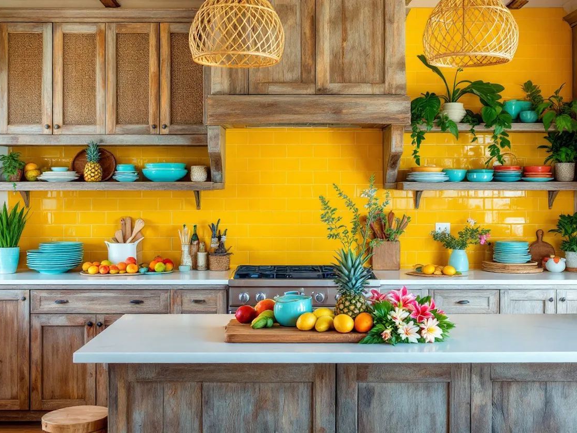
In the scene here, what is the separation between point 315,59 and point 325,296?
5.32 ft

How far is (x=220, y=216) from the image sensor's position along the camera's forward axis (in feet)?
15.9

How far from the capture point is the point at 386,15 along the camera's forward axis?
4046mm

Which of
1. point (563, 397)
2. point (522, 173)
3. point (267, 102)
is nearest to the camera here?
point (563, 397)

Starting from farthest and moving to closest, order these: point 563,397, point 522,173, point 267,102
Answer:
1. point 522,173
2. point 267,102
3. point 563,397

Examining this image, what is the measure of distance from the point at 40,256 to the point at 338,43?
2685mm

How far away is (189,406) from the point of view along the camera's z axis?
235cm

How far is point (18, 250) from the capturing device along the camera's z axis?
14.8 feet

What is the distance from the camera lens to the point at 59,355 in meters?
4.16

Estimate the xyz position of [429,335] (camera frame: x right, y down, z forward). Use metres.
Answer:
(0.55, 0.46, 2.30)

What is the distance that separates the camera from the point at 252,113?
4022 mm

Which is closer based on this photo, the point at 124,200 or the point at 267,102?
the point at 267,102

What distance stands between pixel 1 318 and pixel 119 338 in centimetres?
218

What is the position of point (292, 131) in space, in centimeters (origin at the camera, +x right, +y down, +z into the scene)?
(3, -69, 483)

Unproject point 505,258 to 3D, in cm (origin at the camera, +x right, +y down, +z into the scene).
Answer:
(169, 33, 463)

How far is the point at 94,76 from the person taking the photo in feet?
14.6

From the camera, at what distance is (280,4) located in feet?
13.3

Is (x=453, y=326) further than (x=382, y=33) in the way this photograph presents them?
No

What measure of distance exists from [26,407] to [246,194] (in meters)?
2.25

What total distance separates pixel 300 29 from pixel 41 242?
2.69 metres

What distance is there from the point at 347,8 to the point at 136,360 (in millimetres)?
2876

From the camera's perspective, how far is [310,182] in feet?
15.9
